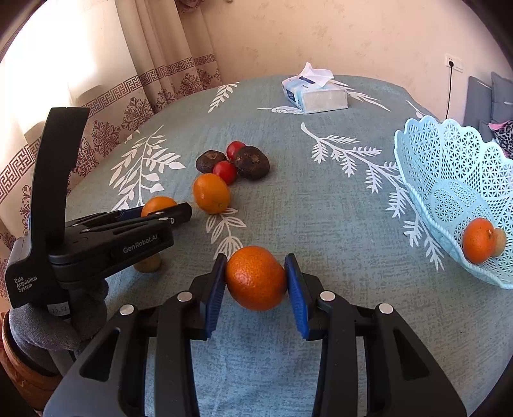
the mandarin est. width: 0.032 m
closest to lens, the mandarin or the beige curtain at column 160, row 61: the mandarin
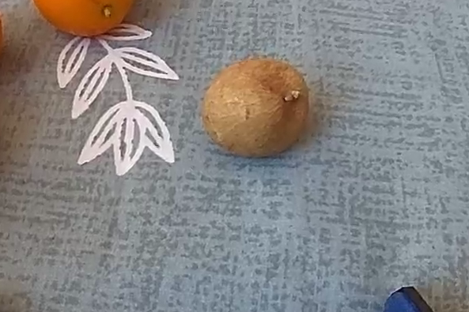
the brown fruit est. width: 0.028 m
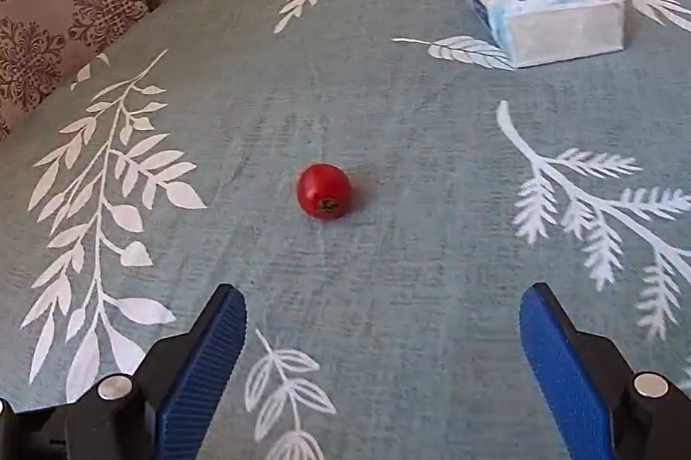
the red tomato est. width: 0.030 m
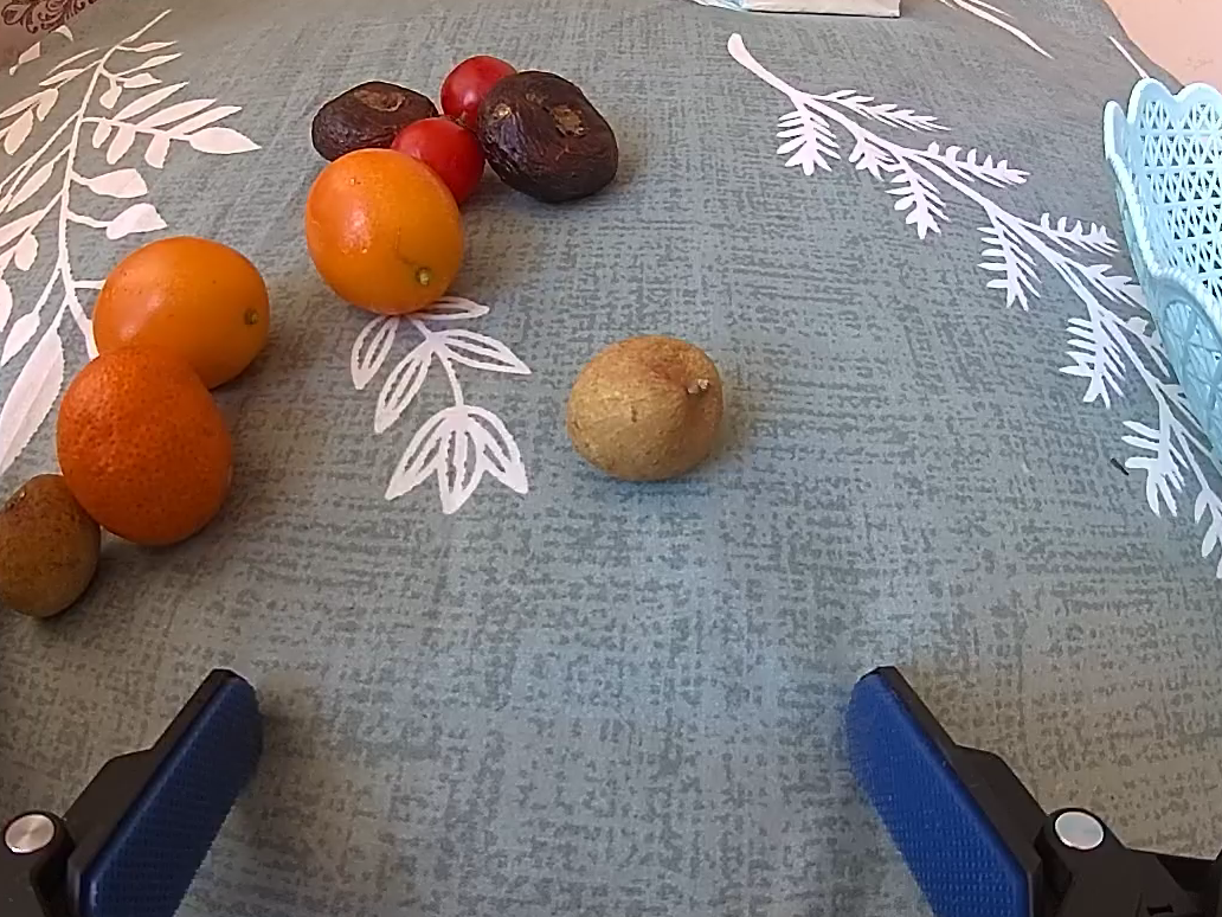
the round tan-brown fruit at column 645, row 406 est. width: 0.028 m
